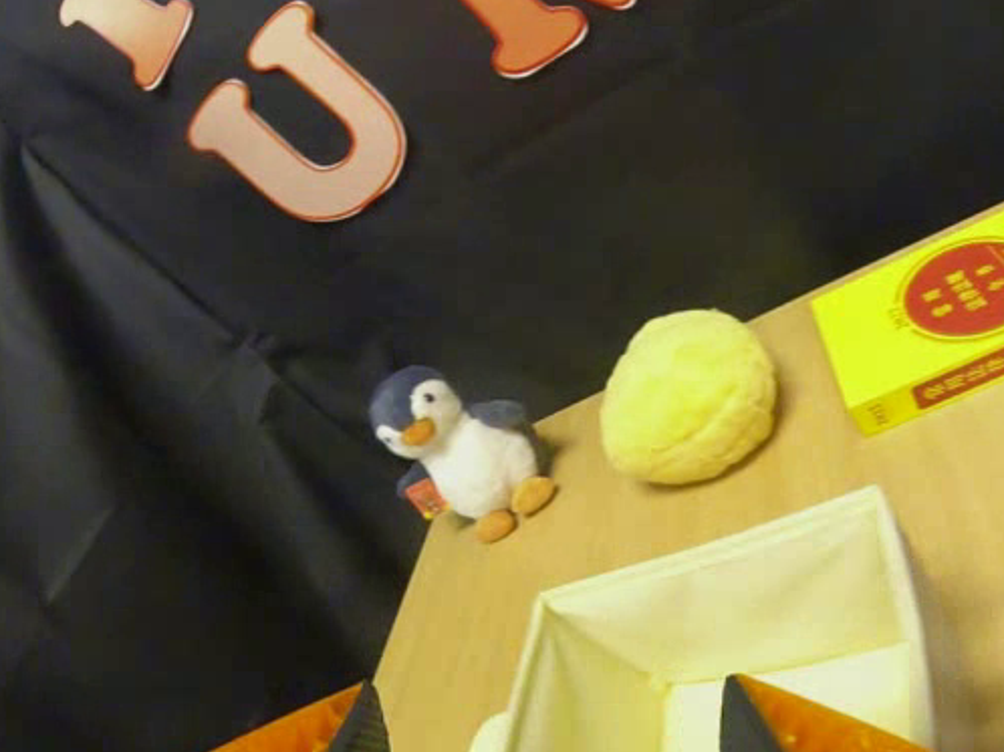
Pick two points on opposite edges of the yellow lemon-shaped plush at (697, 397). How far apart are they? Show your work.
Physical size: about 14.4 cm
Endpoints: (603, 397), (775, 397)
Size in the image = 775 - 603 = 172 px
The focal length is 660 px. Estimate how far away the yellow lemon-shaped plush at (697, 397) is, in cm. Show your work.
Distance from the camera = focal length * physical size / size in the image = 660 * 14.4 / 172 = 55.3 cm
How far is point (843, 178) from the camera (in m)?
0.65
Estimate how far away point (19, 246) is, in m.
0.82
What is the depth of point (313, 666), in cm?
103.5
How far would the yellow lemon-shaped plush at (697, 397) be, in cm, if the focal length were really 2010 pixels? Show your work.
Distance from the camera = focal length * physical size / size in the image = 2010 * 14.4 / 172 = 168.3 cm
